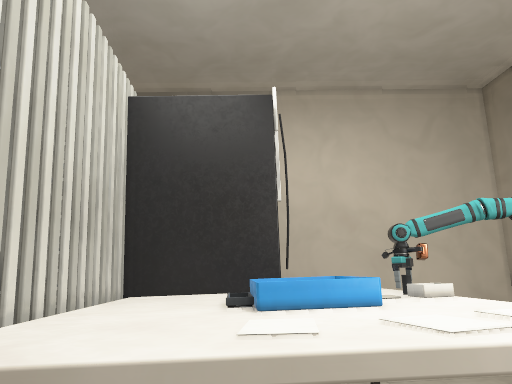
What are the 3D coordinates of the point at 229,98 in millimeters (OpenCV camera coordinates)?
(-183, -644, 2823)

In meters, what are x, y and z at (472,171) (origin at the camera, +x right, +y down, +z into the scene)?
(2.242, -0.212, 4.241)

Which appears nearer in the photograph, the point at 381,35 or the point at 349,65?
the point at 381,35

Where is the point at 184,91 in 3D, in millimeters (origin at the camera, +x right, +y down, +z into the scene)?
(-740, -1041, 4242)

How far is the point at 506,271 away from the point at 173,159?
3.460 metres

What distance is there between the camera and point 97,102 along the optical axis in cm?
214.1

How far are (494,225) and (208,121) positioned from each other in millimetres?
3161

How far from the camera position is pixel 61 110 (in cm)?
168.6

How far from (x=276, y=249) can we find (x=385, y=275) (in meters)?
1.814

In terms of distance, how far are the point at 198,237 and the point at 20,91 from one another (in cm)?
146.7

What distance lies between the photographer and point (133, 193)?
2662 millimetres

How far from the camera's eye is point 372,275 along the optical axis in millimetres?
3982

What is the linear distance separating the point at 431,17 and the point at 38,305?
3.209 meters

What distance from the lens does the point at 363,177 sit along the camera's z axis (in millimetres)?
4169

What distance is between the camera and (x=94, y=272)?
205.7 cm

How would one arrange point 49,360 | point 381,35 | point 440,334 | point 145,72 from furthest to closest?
point 145,72
point 381,35
point 440,334
point 49,360

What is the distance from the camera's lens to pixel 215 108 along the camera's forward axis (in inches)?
110.39

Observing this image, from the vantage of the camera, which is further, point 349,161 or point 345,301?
point 349,161

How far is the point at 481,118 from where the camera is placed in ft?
14.311

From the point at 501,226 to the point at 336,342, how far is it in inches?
164.47

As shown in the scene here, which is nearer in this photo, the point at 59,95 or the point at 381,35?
the point at 59,95

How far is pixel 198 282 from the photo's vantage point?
8.448 feet

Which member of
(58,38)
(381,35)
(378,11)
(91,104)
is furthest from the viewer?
(381,35)
